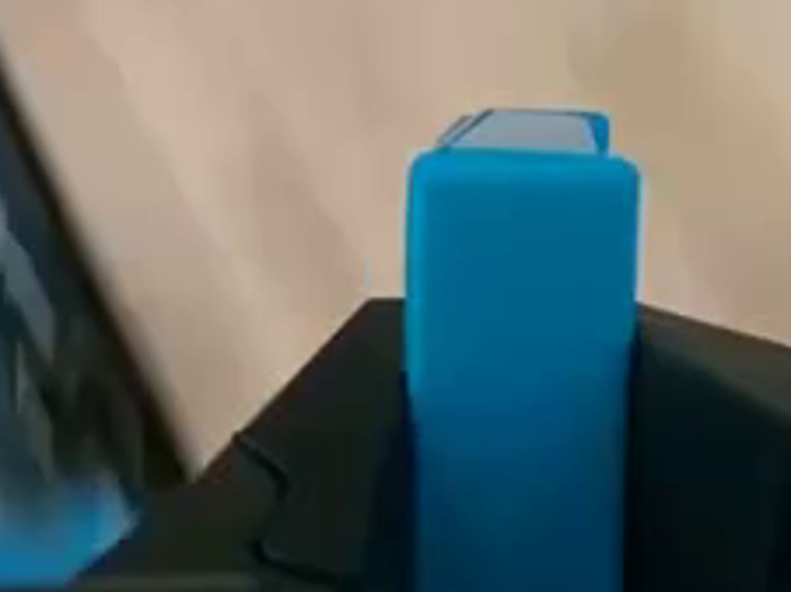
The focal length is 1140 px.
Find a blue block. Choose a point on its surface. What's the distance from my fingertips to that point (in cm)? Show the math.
Where the fingertips would meet: pixel (504, 351), depth ≈ 10.9 cm
Blue block: pixel (519, 190), depth ≈ 8.0 cm
Ahead = object depth − fingertip depth = 8.0 − 10.9 = -2.9 cm
Right of the fingertips ≈ -0.2 cm
Down from the fingertips ≈ -1.6 cm
Straight-line distance = √(ahead² + right² + down²) = √((-2.9)² + (-0.2)² + (-1.6)²) = 3.3 cm
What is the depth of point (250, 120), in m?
0.421
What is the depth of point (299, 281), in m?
0.404
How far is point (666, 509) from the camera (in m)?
0.077
